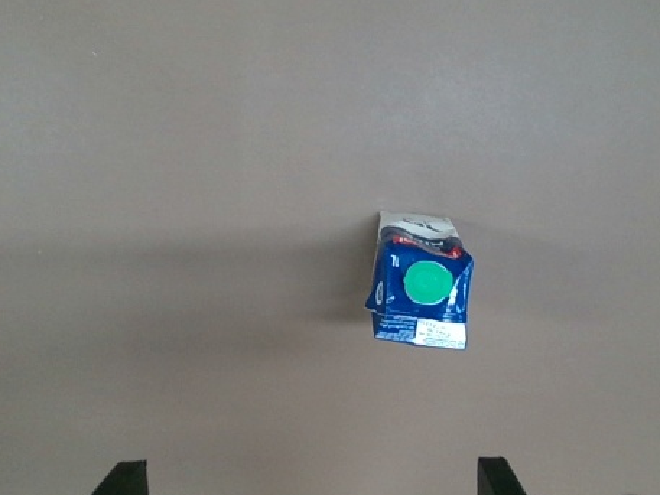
The depth of the green cap @ 428,280 is 41.0 centimetres.
From the hand's current position, the green cap @ 428,280 is to the right.
